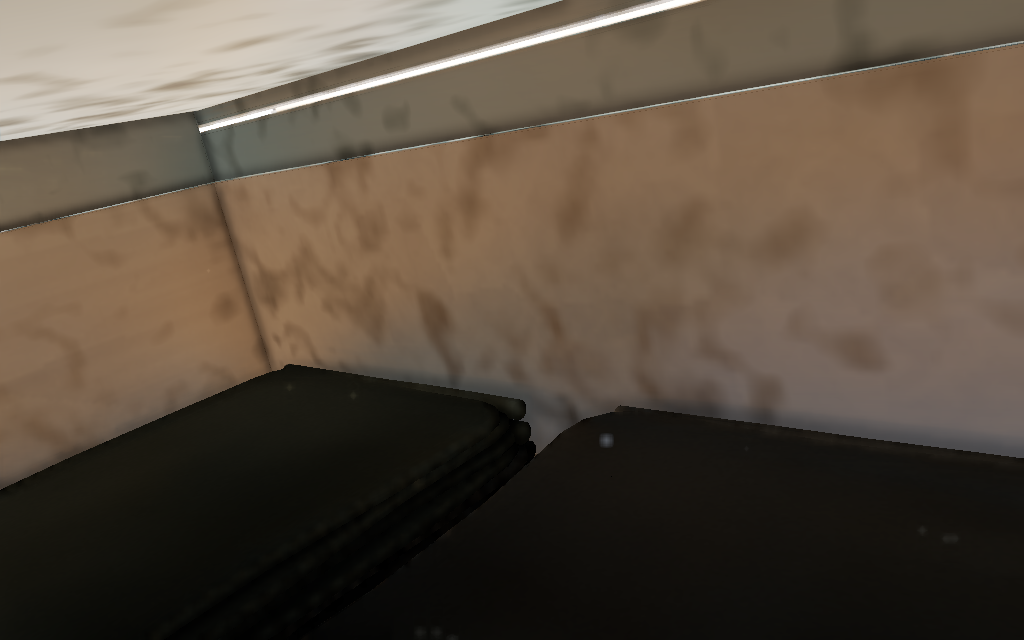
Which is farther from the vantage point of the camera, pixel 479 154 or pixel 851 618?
pixel 479 154

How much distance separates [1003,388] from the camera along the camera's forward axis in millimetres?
212

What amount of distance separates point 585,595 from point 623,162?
0.147 metres

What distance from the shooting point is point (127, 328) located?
398 mm

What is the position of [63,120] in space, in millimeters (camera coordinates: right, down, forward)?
(-191, -85, 322)

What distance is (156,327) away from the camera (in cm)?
41.0

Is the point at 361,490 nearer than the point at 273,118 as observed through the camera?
Yes

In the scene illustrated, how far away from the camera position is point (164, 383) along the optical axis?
0.414 metres

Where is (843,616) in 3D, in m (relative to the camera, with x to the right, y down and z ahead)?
(0.068, 0.061, 0.156)

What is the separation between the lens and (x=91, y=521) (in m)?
0.274

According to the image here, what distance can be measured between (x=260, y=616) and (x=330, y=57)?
202mm

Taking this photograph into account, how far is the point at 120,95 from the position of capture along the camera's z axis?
27.3 cm

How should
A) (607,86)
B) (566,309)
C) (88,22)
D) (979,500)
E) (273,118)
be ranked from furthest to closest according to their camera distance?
(273,118)
(566,309)
(607,86)
(979,500)
(88,22)

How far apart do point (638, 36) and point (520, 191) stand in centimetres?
7.3

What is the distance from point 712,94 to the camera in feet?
0.800

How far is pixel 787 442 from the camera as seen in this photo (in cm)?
23.0

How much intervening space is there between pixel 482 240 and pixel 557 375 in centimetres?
6.5

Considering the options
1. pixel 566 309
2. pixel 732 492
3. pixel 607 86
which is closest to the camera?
pixel 732 492

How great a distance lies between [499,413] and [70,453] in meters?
0.231

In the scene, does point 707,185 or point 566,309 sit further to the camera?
point 566,309

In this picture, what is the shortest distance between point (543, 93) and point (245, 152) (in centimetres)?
20.9

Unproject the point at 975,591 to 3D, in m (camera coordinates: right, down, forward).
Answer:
(0.095, 0.055, 0.155)

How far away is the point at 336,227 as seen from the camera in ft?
1.234
